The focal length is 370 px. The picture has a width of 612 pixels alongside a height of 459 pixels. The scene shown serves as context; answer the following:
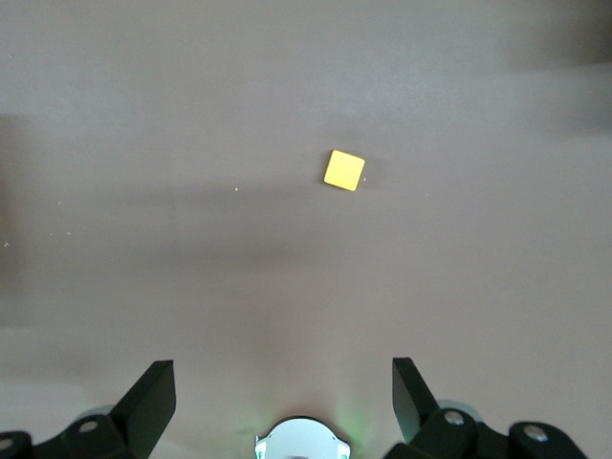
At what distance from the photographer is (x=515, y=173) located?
1.908ft

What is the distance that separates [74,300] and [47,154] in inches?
10.62

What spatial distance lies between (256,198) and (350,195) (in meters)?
0.155

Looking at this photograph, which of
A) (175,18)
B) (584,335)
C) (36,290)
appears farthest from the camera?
(36,290)

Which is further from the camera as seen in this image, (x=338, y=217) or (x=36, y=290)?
(x=36, y=290)

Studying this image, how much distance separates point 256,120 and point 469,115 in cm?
32.8

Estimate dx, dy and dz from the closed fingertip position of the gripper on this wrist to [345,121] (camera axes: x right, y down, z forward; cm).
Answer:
(6.9, -23.0, 41.3)

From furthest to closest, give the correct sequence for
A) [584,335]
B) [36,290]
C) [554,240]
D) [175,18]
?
[36,290], [584,335], [554,240], [175,18]

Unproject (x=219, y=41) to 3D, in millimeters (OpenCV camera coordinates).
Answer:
(-135, -287, 557)

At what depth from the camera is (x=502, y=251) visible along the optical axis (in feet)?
2.021

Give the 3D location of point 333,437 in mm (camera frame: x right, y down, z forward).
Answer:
(48, 404, 719)

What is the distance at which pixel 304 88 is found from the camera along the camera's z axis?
0.568m

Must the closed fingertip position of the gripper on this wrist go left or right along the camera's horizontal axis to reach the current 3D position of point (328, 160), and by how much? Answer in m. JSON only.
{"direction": "right", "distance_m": 0.043}

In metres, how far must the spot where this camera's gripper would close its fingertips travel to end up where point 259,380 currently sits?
0.599

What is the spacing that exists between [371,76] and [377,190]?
174mm

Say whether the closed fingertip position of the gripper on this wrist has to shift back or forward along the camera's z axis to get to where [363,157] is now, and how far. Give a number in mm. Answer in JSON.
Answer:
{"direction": "forward", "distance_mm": 426}

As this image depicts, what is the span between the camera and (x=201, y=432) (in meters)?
0.754

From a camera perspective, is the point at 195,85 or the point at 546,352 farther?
the point at 546,352

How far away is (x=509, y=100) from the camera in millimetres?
554

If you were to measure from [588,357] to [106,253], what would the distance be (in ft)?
2.898

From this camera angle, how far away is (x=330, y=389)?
707 mm

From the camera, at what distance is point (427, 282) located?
2.095ft

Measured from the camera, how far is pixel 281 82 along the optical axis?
0.567 meters

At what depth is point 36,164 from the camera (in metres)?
0.623

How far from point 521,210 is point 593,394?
0.387 m

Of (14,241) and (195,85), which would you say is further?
(14,241)

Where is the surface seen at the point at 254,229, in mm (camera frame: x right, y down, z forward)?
(-91, -3, 632)
